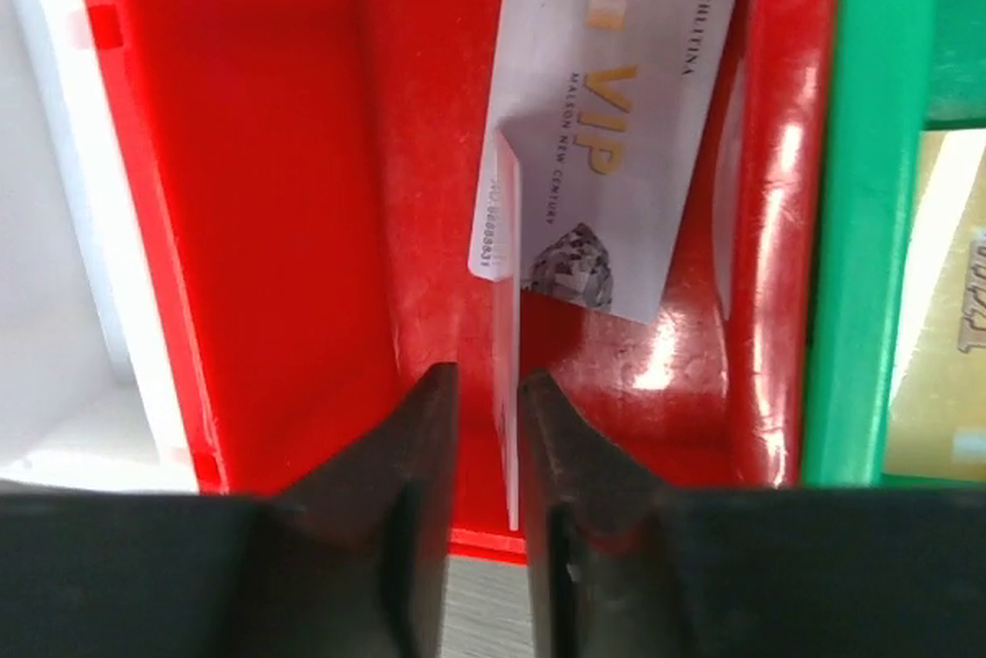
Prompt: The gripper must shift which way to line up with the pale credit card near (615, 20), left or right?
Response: For the pale credit card near (615, 20), it's right.

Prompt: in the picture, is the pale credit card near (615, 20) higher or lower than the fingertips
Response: The pale credit card near (615, 20) is higher in the picture.

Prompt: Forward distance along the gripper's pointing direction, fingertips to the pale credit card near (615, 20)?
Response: Looks like 7.2 centimetres.

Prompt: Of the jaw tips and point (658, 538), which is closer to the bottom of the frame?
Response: Point (658, 538) is nearer the bottom of the frame than the jaw tips.

